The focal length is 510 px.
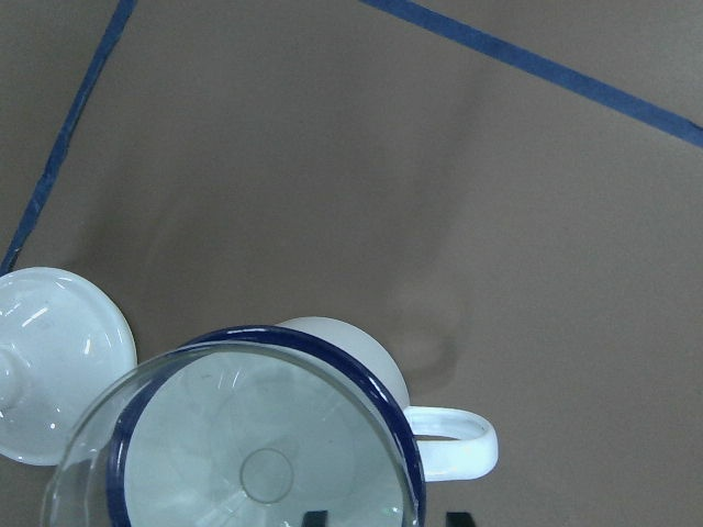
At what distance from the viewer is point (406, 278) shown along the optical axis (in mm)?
266

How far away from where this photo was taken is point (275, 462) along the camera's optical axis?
170 millimetres

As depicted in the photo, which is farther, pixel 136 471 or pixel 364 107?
pixel 364 107

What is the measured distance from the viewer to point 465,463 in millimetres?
195

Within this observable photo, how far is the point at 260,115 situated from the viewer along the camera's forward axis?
0.907 feet

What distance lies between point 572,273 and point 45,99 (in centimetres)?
30.6

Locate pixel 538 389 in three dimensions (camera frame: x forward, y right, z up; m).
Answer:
(0.257, 0.094, -0.062)

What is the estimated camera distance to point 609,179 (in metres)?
0.253

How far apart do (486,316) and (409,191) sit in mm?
76

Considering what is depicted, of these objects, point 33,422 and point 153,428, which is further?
point 33,422

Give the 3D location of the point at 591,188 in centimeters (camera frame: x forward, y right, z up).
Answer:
(25.4, 11.9, 3.9)

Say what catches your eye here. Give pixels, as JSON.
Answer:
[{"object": "cup", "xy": [343, 338]}, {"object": "funnel", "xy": [210, 438]}]

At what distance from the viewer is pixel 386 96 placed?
0.267 m

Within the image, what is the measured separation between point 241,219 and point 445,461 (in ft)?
0.531

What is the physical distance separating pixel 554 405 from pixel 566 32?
0.187m

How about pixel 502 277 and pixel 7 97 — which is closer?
pixel 502 277

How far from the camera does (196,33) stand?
28.1 cm

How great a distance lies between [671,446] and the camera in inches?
9.82
